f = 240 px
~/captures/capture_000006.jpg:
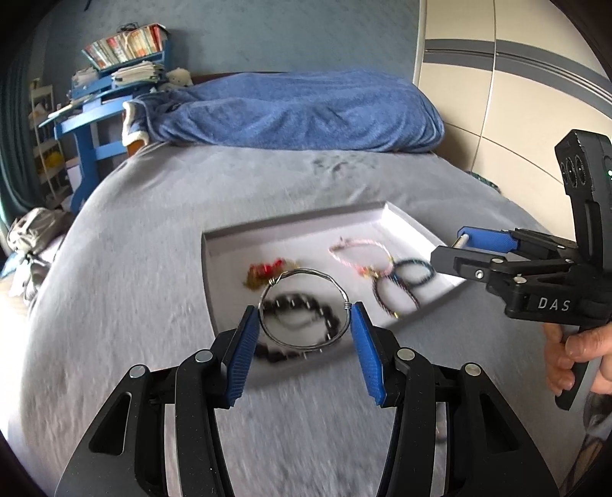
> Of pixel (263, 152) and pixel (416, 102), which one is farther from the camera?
Pixel (416, 102)
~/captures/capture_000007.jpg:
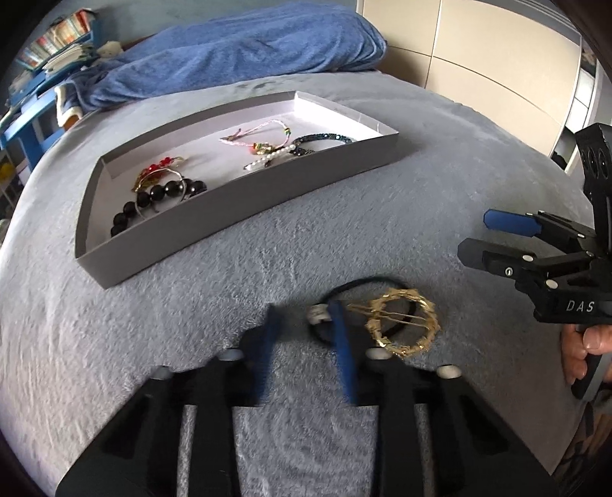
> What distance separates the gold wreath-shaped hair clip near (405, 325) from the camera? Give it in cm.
Approximately 11.7 centimeters
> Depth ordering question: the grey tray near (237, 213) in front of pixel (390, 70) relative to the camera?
Yep
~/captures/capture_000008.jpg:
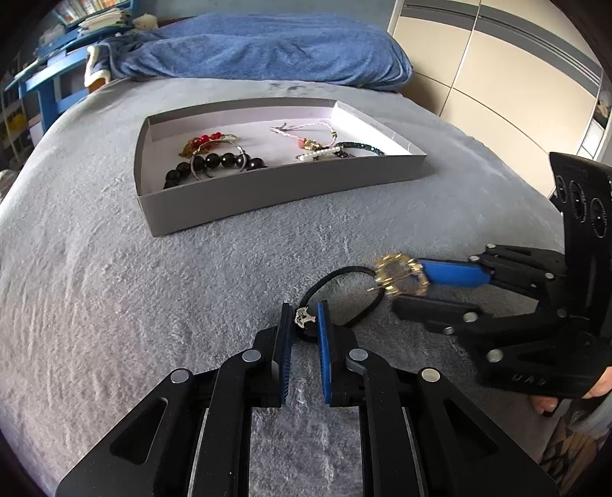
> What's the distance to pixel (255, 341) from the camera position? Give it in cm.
Approximately 9.0 centimeters
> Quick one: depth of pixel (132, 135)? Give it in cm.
Approximately 23.9 centimeters
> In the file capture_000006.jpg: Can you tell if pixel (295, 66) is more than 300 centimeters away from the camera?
Nope
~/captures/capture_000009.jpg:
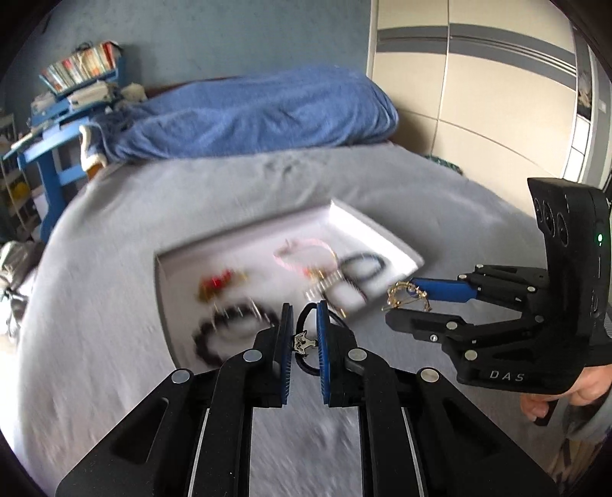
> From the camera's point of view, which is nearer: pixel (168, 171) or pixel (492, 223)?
Pixel (492, 223)
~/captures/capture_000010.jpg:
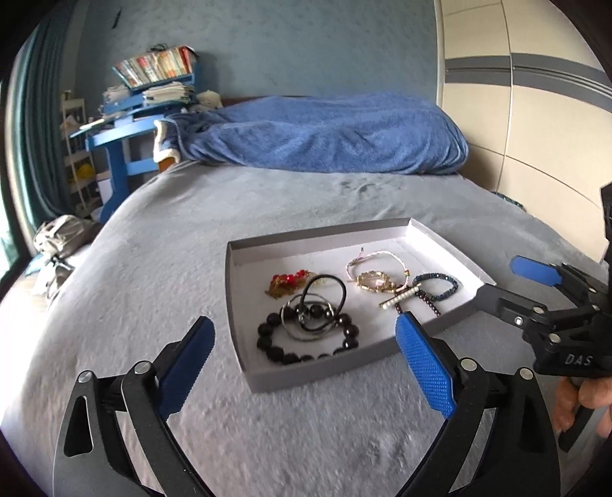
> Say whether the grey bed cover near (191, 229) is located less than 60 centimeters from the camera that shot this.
Yep
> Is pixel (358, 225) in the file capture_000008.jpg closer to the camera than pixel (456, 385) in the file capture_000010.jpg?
Nope
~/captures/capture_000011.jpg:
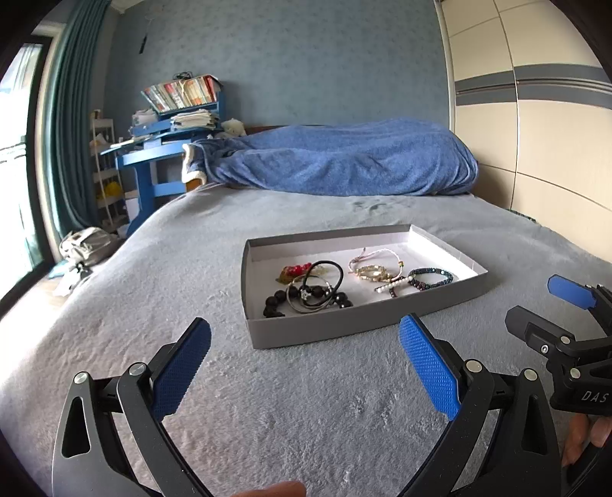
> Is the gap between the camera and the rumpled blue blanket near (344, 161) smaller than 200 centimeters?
Yep
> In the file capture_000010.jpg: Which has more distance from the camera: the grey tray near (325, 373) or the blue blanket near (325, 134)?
The blue blanket
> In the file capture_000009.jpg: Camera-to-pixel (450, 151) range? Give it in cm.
Approximately 120.6 centimeters
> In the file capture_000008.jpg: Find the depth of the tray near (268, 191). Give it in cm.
Approximately 16.2 centimeters
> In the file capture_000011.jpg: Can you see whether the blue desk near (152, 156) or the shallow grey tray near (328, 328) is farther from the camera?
The blue desk
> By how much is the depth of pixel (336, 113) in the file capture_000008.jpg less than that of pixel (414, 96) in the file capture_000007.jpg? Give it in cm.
20.3 centimeters
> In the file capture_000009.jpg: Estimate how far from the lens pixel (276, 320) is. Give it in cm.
Approximately 23.0 centimeters
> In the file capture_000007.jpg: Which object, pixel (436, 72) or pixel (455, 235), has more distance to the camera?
Pixel (436, 72)
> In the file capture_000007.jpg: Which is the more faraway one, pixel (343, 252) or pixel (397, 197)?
Pixel (397, 197)
